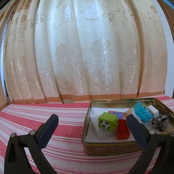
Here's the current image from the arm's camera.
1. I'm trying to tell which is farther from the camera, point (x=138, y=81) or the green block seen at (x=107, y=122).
point (x=138, y=81)
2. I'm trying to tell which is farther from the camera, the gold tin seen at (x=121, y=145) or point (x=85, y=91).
point (x=85, y=91)
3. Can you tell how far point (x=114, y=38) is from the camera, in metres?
0.313
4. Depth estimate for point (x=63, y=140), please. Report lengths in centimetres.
18.4
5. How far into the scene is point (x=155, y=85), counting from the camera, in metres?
0.371
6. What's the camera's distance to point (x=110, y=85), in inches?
14.9
